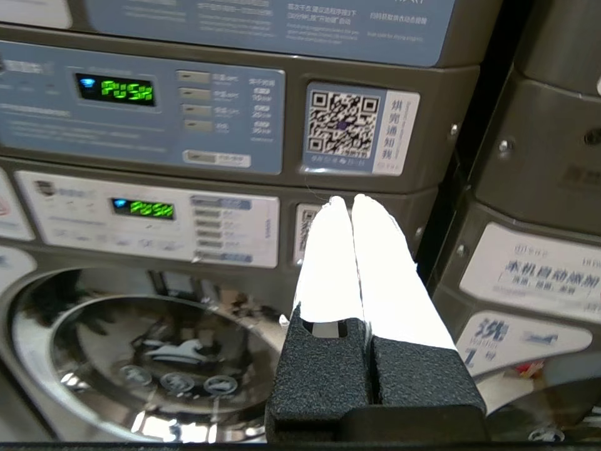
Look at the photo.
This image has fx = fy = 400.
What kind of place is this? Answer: A self-service laundry area
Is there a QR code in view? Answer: Yes, there is a QR code on the front of a machine.
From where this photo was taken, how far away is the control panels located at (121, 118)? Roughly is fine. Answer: Close to 0.39 meters.
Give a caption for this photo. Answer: A gripper with white-tipped fingers points at stacked laundry machines with control panels.
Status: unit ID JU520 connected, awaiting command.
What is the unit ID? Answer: JU520
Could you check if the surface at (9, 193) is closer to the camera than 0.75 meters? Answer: Yep.
